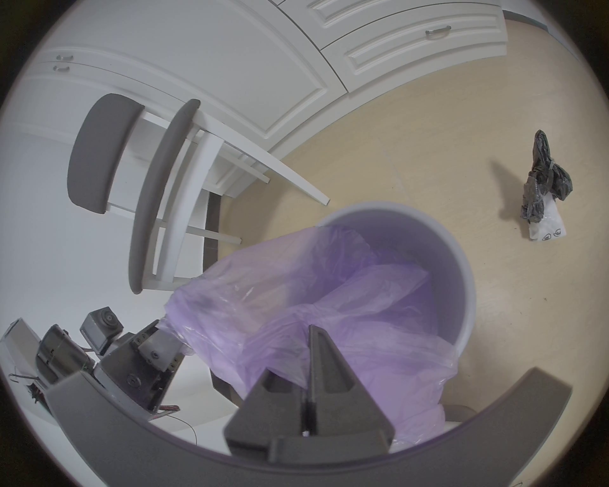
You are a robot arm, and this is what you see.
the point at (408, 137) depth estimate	37 centimeters
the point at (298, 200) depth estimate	59 centimeters
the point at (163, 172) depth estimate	19 centimeters
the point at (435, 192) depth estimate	32 centimeters
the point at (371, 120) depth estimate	45 centimeters
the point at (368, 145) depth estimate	45 centimeters
